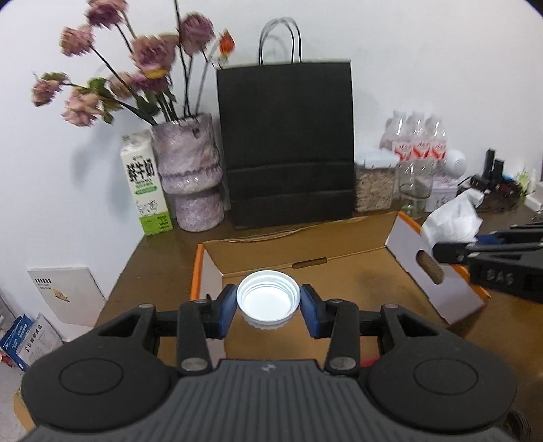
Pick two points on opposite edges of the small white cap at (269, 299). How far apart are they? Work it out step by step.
Physical size ≈ 3.3 cm
Endpoints: (256, 271), (282, 325)
Size in pixels = √((282 - 256)² + (325 - 271)²) = 60 px
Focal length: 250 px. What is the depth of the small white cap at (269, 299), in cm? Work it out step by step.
Distance from the camera = focal length · physical size / size in pixels = 250 · 3.3 / 60 = 13.8 cm
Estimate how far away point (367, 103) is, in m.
0.526
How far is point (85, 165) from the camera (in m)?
0.556
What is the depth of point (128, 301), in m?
0.368
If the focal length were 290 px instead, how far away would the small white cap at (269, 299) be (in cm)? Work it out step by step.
Distance from the camera = focal length · physical size / size in pixels = 290 · 3.3 / 60 = 15.9 cm
